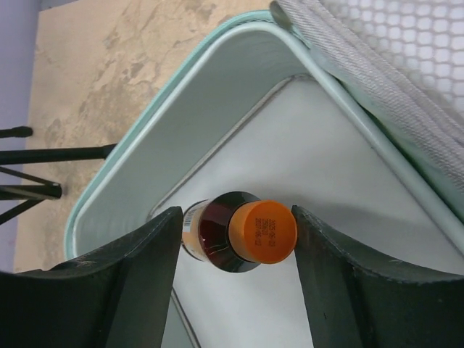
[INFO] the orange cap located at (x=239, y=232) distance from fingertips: 3.5 cm
